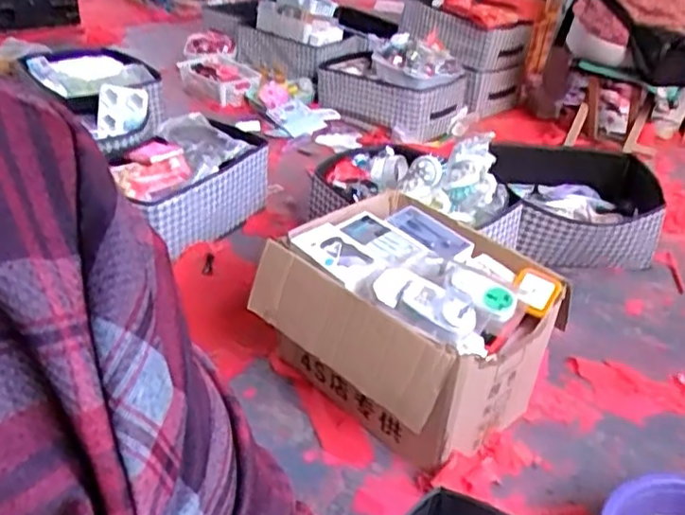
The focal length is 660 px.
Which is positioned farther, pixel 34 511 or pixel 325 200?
pixel 325 200

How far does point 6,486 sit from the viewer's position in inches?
6.64

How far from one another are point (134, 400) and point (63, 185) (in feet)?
0.219

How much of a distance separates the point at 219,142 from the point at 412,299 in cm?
97.5

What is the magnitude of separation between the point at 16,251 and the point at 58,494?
0.066 meters

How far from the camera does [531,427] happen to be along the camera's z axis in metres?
1.166

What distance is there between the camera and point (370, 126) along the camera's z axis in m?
2.437

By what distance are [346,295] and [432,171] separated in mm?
551

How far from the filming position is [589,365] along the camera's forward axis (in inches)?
51.15

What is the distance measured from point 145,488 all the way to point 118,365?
3.6cm

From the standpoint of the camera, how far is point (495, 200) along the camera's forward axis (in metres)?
1.516

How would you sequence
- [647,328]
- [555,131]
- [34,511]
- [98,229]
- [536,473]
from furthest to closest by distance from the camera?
[555,131] > [647,328] > [536,473] > [98,229] > [34,511]

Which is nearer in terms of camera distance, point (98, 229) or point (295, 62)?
point (98, 229)

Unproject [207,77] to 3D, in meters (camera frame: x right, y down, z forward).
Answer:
(-0.545, -0.729, 2.683)

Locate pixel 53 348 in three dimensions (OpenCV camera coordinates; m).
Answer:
(-0.076, 0.024, 0.174)

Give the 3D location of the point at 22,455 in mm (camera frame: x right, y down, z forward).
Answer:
(-85, 52, 176)

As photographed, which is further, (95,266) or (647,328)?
(647,328)

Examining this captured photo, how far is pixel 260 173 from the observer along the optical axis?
5.594 feet

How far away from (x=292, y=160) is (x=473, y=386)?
1419 mm

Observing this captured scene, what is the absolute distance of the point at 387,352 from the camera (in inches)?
37.28

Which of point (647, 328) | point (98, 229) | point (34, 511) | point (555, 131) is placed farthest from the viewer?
point (555, 131)

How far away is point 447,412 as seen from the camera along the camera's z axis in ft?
3.103

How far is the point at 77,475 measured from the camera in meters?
0.187
